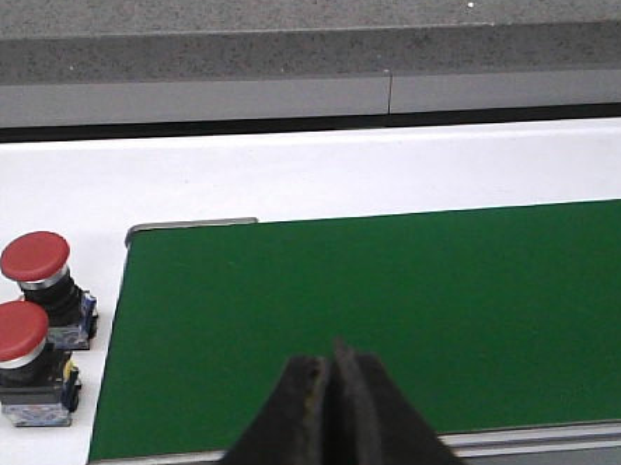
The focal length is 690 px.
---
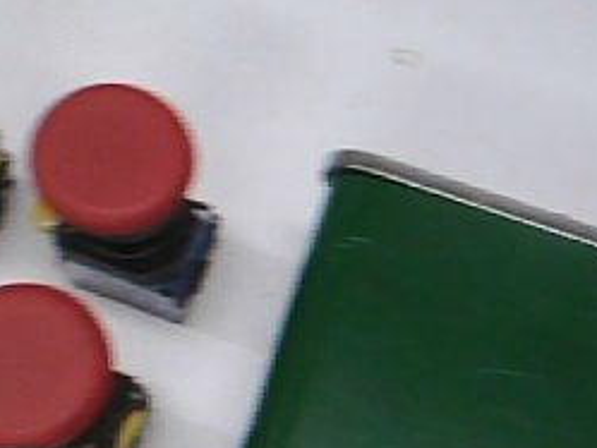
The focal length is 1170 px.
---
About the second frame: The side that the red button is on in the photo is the left.
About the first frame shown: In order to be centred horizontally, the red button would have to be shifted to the right.
